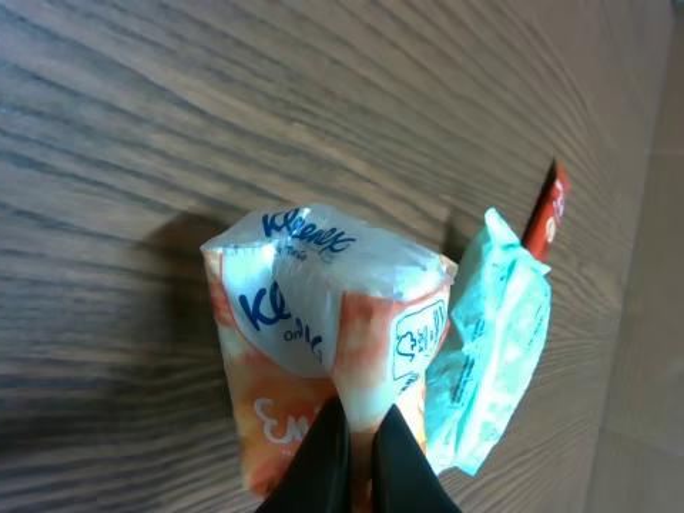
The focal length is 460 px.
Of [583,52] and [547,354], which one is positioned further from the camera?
[547,354]

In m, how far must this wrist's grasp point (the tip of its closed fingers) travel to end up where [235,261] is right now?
0.043

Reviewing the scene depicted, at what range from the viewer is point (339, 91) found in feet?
0.497

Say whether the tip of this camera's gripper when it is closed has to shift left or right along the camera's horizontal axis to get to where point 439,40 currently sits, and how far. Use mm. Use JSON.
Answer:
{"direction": "right", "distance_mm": 36}

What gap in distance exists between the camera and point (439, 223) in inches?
8.34

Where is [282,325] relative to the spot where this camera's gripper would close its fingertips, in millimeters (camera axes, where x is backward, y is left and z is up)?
(-4, 17, 20)

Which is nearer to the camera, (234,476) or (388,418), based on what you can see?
(388,418)

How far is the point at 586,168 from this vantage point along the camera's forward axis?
0.377 meters

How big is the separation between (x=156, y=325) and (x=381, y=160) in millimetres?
98

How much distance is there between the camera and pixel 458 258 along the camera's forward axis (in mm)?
230

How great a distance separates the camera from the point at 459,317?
205mm

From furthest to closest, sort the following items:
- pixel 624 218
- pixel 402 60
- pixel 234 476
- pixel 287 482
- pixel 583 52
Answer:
pixel 624 218 > pixel 583 52 > pixel 402 60 > pixel 234 476 > pixel 287 482

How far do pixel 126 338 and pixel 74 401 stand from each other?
0.017 m

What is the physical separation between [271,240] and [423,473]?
0.187 ft

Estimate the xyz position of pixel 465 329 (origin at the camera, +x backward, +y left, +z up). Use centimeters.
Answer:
(-20.4, -5.5, -3.3)

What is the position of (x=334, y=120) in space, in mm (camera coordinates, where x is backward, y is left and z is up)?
(-152, 2, 45)

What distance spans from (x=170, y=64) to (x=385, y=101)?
3.28 inches

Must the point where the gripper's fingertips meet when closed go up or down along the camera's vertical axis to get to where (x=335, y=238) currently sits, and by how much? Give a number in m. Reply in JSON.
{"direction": "up", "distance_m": 0.038}

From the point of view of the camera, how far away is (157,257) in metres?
0.115

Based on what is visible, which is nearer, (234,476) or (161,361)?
(161,361)

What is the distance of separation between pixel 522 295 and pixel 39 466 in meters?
0.196

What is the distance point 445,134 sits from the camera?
204mm

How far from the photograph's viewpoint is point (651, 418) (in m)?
0.570

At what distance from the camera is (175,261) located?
0.118m

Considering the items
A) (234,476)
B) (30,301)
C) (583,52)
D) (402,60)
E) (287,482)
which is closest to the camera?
(287,482)

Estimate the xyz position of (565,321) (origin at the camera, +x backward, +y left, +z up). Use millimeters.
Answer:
(-393, -195, -57)

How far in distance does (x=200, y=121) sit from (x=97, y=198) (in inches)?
1.23
